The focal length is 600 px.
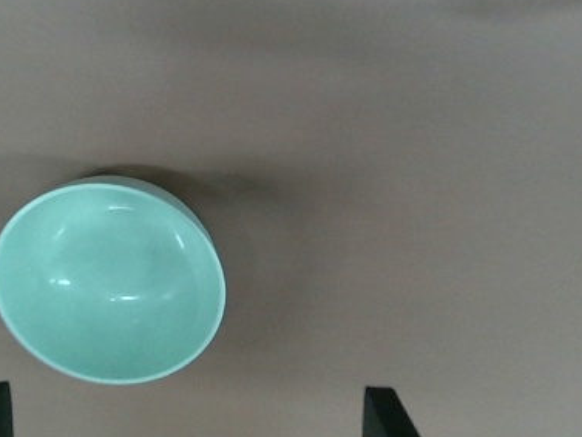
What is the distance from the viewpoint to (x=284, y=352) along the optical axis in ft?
1.416

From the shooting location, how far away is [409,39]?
341 millimetres

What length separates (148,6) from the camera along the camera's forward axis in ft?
1.054

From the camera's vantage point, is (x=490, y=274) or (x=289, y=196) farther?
(x=490, y=274)

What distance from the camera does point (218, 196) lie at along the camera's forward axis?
1.234ft

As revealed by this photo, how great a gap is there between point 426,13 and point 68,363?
297mm

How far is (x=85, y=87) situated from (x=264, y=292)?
0.584 ft

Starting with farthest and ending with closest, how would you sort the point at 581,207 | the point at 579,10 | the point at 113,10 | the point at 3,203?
1. the point at 581,207
2. the point at 3,203
3. the point at 579,10
4. the point at 113,10

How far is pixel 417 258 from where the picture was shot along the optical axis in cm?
40.4

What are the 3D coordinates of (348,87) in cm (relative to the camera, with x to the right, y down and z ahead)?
(3.3, -7.7, 35.0)

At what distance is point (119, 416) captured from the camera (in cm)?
44.9

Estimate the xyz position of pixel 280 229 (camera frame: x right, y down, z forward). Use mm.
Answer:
(-8, 7, 389)

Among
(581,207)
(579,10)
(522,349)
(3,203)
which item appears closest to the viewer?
(579,10)

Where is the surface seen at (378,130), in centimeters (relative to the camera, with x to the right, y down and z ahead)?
(5.2, -5.3, 36.3)

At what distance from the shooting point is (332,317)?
1.379 ft

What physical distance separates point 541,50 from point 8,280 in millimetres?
336

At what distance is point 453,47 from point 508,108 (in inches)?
2.06

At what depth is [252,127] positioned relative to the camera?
357mm

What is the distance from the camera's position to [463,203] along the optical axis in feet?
1.275

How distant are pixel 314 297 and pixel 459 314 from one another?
0.330ft

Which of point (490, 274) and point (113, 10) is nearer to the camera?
point (113, 10)

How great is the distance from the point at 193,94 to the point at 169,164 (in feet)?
0.155
